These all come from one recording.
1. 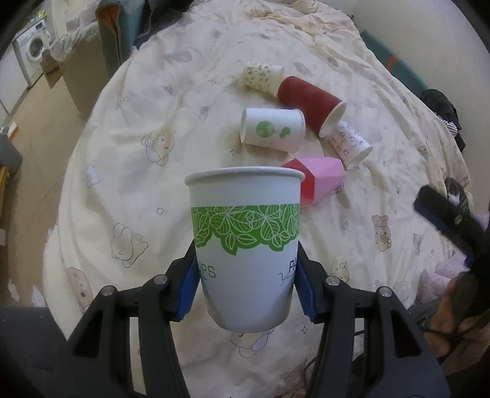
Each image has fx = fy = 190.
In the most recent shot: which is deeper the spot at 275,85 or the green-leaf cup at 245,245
spot at 275,85
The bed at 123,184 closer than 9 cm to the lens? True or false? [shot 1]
False.
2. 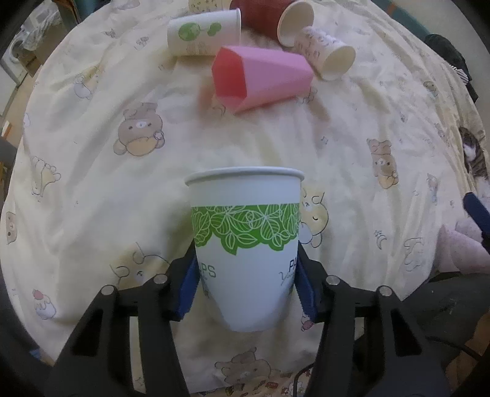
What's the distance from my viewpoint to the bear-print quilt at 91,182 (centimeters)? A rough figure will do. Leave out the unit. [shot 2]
13
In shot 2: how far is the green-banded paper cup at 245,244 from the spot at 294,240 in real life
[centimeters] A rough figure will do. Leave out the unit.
3
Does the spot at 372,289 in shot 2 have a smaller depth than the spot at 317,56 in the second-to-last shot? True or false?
True.
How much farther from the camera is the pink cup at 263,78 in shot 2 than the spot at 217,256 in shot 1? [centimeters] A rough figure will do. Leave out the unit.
5
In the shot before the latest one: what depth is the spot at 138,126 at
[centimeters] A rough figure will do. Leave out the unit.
22
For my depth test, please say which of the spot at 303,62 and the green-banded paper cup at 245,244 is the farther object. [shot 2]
spot at 303,62
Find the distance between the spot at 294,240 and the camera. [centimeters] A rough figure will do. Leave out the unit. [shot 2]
10
